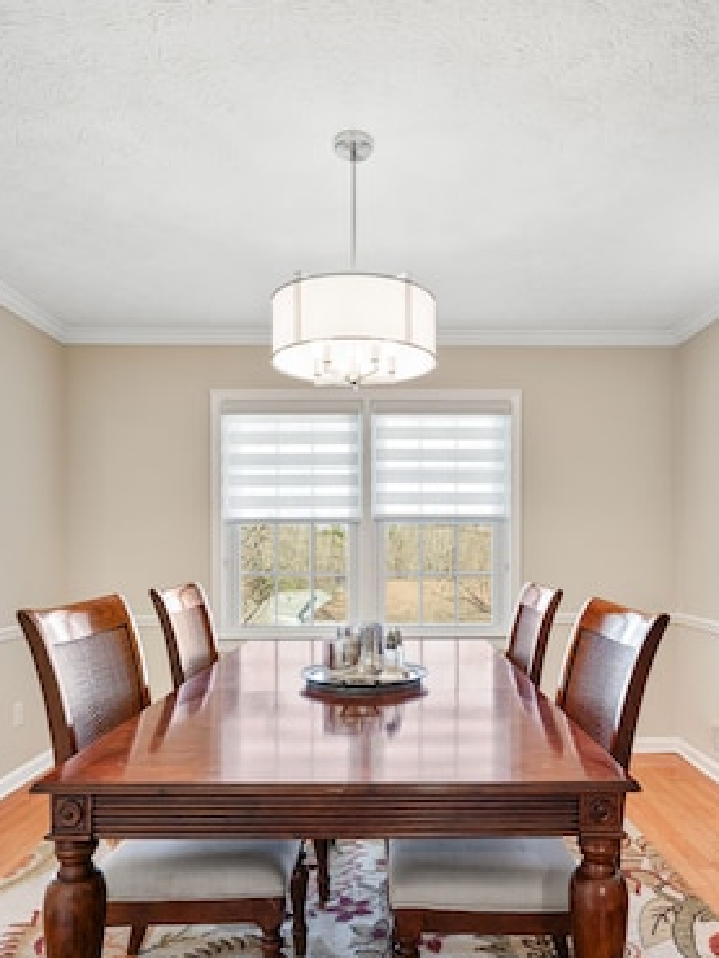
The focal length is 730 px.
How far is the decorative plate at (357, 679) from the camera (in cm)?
209.4
